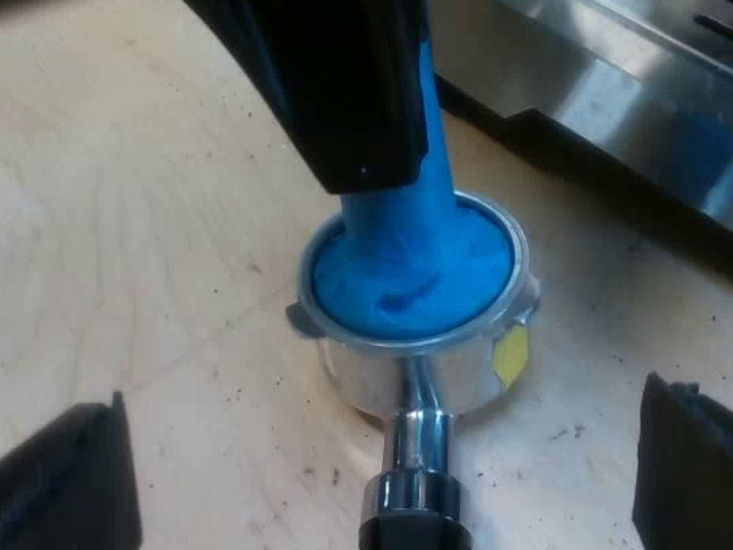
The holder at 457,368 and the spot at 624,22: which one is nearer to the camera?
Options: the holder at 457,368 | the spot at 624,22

the holder at 457,368

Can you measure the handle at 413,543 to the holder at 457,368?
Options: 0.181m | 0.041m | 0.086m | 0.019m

0.041m

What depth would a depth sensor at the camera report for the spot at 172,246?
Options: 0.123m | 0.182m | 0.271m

0.271m

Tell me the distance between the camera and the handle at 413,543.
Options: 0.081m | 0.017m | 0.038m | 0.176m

0.176m

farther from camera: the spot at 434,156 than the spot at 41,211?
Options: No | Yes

No

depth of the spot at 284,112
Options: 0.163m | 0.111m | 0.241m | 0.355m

0.163m

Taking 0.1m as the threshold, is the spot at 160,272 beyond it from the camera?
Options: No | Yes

Yes

